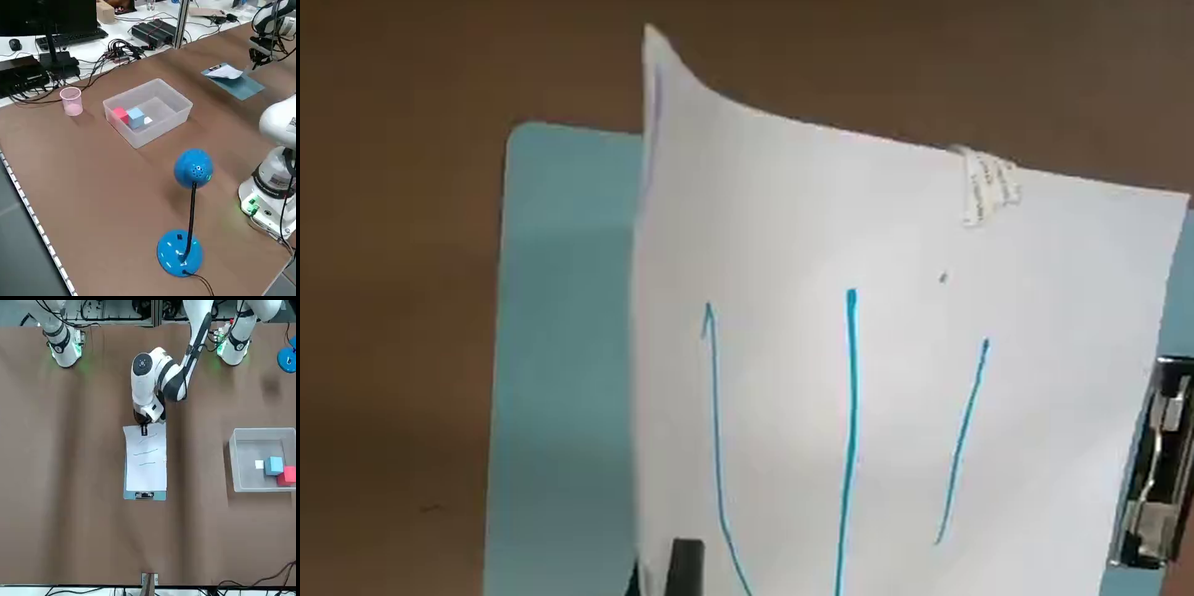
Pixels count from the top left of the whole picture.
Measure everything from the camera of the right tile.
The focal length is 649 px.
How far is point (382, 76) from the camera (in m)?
0.234
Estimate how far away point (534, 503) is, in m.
0.271
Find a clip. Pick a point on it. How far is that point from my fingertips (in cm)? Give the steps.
Where the fingertips would meet: at (674, 574), depth ≈ 15.6 cm
Clip: at (1166, 464), depth ≈ 28.7 cm
Ahead = object depth - fingertip depth = 28.7 - 15.6 = 13.1 cm
Right of the fingertips ≈ 21.3 cm
Down from the fingertips ≈ -0.7 cm
Straight-line distance = sqrt(ahead^2 + right^2 + down^2) = sqrt(13.1^2 + 21.3^2 + (-0.7)^2) = 25.0 cm
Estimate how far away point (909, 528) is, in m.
0.286
